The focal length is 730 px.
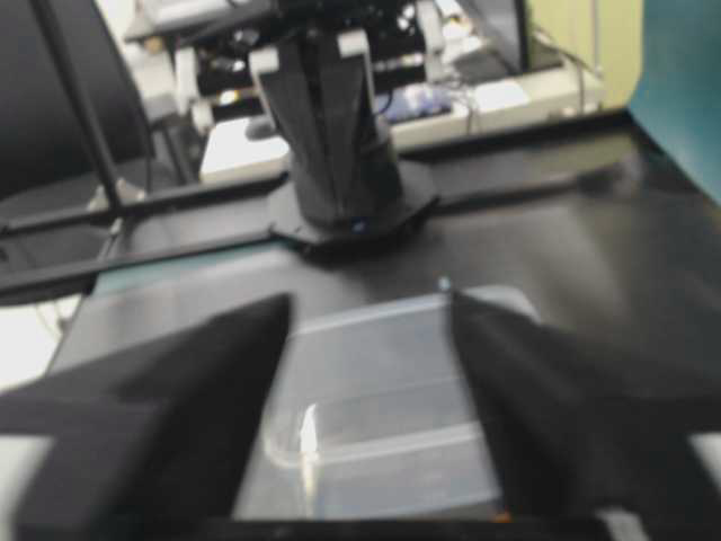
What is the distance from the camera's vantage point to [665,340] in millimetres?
560

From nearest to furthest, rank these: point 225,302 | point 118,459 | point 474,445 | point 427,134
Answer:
point 118,459 → point 474,445 → point 225,302 → point 427,134

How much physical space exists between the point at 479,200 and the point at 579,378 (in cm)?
69.5

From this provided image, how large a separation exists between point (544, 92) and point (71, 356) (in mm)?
806

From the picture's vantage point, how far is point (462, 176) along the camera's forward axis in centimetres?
84.6

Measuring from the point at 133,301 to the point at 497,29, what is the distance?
725mm

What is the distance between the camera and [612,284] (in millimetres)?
627

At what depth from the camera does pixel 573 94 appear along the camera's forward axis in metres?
1.120

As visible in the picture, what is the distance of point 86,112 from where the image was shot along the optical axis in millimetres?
862

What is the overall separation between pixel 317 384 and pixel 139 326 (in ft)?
0.730

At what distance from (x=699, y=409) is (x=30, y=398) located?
7.7cm

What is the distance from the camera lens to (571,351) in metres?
0.106

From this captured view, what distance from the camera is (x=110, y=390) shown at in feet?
0.293

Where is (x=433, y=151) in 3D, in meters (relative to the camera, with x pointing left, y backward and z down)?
(-0.094, -0.894, -0.158)

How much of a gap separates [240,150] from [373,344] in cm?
64.5

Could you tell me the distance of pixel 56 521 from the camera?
79 mm

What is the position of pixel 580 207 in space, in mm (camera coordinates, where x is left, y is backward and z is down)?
(-225, -733, -73)

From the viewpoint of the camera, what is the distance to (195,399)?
99mm

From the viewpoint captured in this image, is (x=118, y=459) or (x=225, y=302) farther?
(x=225, y=302)

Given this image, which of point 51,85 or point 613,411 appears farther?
point 51,85

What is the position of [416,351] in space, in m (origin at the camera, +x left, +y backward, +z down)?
(-0.047, -0.570, 0.055)

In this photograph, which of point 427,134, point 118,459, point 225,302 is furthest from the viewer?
point 427,134

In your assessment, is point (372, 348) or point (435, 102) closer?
point (372, 348)
